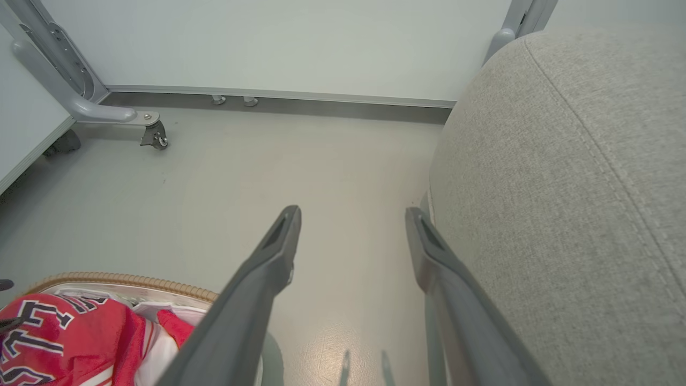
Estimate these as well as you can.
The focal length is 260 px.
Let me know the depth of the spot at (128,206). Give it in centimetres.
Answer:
56.3 centimetres
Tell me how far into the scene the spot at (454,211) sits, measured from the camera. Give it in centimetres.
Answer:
28.8 centimetres
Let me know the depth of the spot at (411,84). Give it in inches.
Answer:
23.6 inches
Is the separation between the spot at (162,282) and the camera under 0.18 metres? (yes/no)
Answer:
no
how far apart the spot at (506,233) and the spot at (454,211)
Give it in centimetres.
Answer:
9.6 centimetres
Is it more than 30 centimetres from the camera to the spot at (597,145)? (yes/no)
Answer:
no
